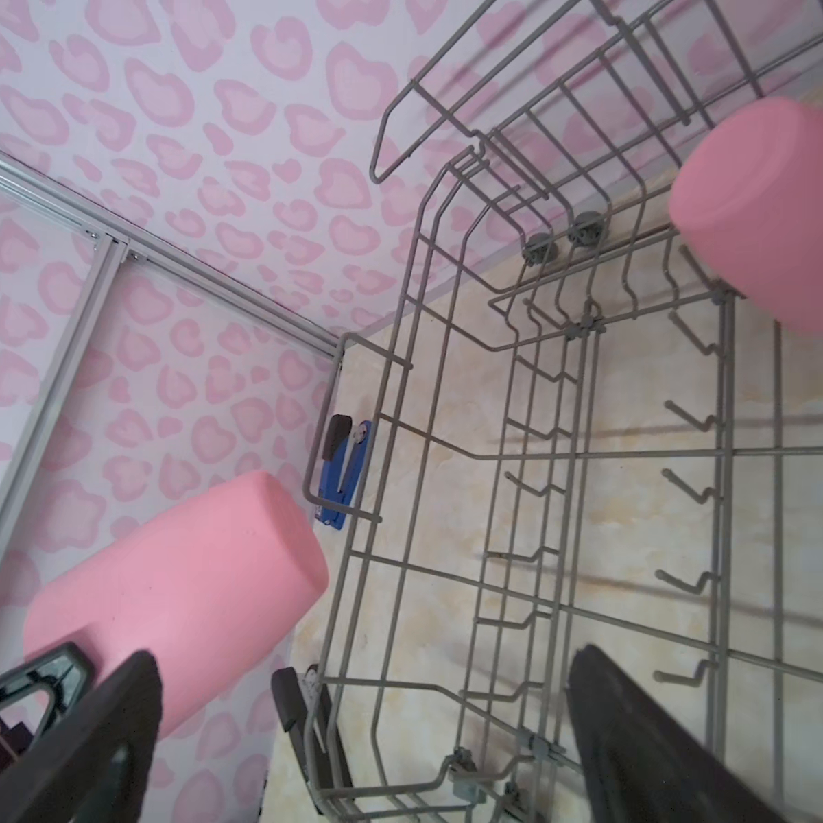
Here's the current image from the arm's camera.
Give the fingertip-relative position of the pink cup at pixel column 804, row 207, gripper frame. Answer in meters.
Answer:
0.194 m to the right, then 0.073 m up, then 0.150 m forward
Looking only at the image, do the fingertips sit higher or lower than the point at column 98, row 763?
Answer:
higher
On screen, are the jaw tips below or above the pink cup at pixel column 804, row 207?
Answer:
below
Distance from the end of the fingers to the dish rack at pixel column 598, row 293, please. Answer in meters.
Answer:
0.431 m
